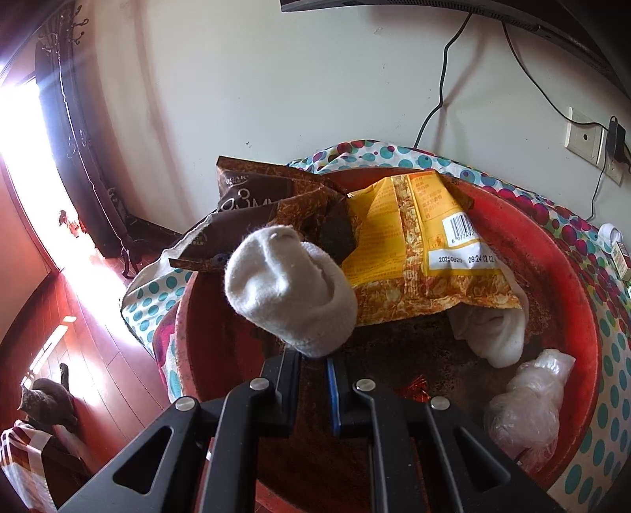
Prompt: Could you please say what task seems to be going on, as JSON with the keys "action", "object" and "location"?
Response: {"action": "picking up or placing", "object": "rolled white sock", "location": "round red tray"}

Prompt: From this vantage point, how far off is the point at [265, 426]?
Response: Close to 64 mm.

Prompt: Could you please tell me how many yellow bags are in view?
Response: There is one yellow bag.

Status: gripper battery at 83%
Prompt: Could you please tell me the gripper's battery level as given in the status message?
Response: 83%

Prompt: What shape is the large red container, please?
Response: The large red container is round.

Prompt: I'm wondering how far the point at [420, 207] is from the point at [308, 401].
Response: I get 143 mm.

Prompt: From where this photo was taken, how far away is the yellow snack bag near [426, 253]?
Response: Depth: 131 mm.

